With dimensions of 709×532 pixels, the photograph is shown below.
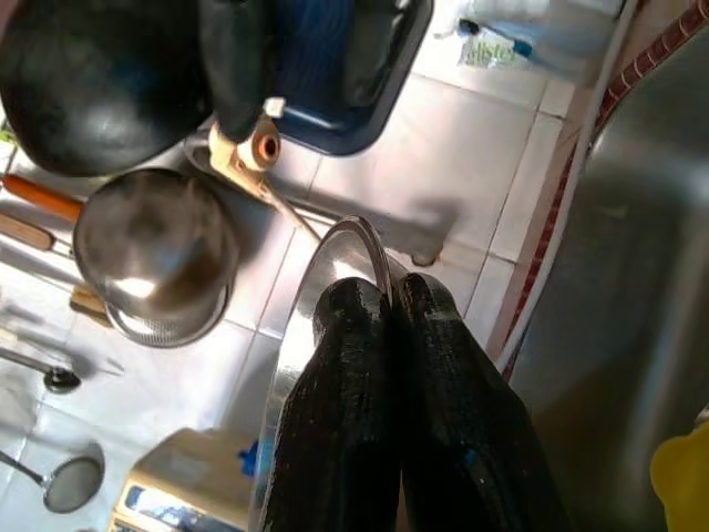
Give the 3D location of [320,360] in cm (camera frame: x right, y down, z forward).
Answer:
(-0.6, 1.4, 6.9)

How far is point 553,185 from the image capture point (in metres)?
0.512

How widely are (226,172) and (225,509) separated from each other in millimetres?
287

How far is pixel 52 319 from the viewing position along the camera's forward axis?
1.945ft

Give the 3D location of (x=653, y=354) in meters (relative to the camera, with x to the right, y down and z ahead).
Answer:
(0.287, 0.083, 0.427)

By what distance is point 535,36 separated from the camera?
480mm

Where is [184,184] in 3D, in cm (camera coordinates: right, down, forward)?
(-19.1, -9.2, 48.9)

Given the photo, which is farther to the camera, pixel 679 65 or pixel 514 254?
pixel 514 254

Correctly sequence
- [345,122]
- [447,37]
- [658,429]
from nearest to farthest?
[658,429] → [447,37] → [345,122]

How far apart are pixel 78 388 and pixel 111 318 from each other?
129 mm

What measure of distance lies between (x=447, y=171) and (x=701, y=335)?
12.72 inches

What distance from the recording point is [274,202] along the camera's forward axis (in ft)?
1.485

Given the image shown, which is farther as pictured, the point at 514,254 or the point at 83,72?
the point at 514,254

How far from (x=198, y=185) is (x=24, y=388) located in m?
0.376

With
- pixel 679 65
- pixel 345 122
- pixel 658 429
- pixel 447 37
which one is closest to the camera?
pixel 679 65

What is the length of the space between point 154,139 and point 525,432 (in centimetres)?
47.1

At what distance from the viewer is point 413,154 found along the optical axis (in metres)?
0.584

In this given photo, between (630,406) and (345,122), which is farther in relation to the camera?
(345,122)

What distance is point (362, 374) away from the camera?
2.57 inches

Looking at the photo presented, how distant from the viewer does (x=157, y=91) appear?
0.429 metres

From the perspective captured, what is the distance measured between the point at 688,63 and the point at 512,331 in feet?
0.901

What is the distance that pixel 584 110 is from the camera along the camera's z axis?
49.6 centimetres

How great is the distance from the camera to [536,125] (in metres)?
0.572
